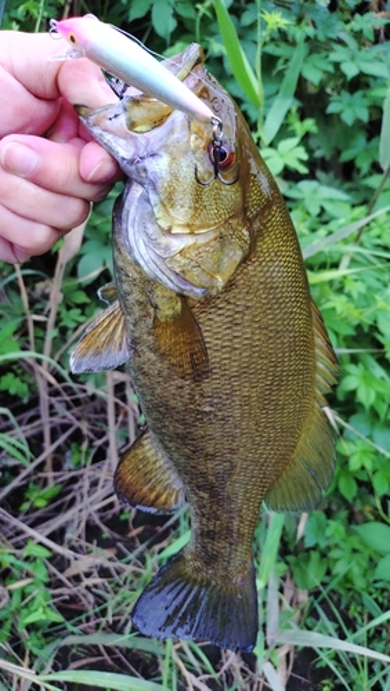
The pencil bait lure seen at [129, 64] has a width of 0.018 metres.
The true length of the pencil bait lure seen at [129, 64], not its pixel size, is 0.088 metres.
